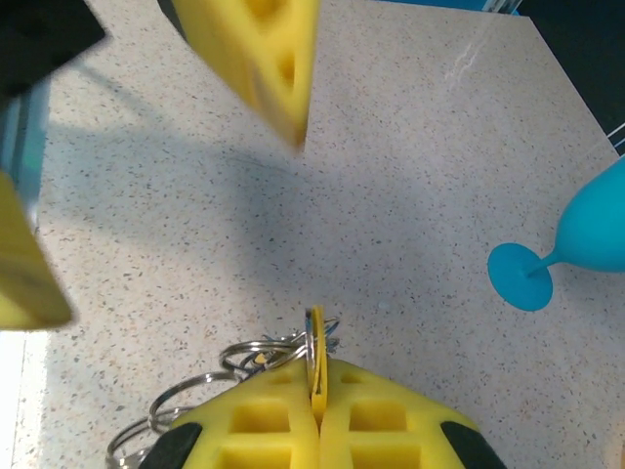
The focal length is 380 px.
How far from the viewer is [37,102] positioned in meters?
0.361

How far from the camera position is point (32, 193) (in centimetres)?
32.6

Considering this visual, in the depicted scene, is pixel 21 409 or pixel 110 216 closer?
pixel 21 409

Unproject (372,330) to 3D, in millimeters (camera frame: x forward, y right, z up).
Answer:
(335, 51, -81)

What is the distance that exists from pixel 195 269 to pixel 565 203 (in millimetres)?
436

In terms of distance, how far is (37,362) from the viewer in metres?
0.267

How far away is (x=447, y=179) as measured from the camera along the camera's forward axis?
43.6 centimetres

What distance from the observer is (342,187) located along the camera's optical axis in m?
0.397

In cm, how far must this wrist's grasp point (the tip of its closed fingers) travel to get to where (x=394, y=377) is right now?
25.0

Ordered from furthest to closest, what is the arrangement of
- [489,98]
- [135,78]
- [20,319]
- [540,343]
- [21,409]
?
[489,98] → [135,78] → [540,343] → [21,409] → [20,319]

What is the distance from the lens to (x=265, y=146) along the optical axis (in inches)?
15.68

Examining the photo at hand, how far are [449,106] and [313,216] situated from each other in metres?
0.261

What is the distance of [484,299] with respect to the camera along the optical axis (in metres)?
0.375

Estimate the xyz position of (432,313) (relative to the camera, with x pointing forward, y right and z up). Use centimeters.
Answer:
(35.5, 11.0, -7.0)

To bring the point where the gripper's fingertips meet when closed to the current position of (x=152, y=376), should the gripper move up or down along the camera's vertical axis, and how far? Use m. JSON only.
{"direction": "down", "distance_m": 0.067}

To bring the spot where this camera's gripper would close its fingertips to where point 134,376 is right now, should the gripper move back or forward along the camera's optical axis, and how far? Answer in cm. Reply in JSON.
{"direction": "forward", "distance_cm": 18.3}

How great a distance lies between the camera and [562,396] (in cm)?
34.7

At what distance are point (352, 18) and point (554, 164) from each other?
338mm

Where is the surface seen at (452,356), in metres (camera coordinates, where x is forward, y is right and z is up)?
(0.341, 0.124, -0.105)

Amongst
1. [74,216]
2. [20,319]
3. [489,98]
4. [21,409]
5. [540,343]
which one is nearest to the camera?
[20,319]

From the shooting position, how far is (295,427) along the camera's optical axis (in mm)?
63

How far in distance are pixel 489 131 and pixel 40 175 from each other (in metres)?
0.502

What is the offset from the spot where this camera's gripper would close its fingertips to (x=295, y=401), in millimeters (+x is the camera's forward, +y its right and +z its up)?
(-22, -5, 4)

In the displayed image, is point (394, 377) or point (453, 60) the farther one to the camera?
point (453, 60)

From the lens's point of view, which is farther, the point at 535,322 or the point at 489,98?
the point at 489,98

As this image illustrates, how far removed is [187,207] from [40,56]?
23.9 cm

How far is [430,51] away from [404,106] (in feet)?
0.431
